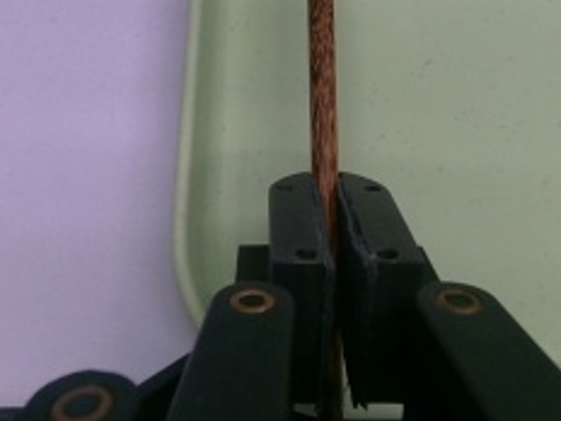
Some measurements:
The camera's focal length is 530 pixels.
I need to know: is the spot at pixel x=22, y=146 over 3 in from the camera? yes
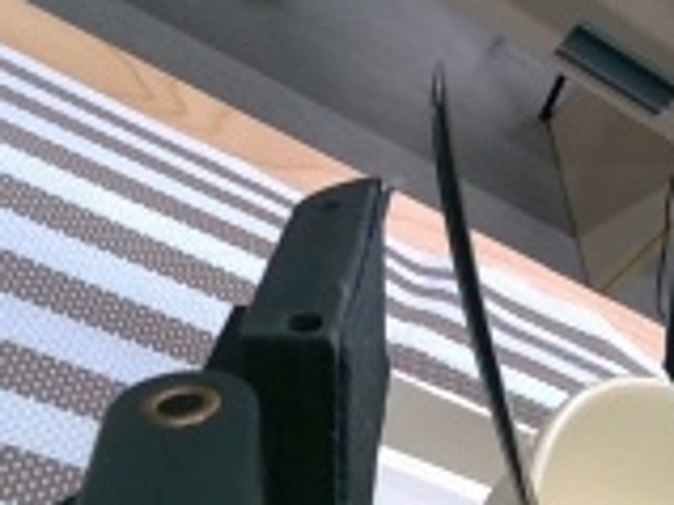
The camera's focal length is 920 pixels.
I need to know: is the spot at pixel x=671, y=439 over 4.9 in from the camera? yes
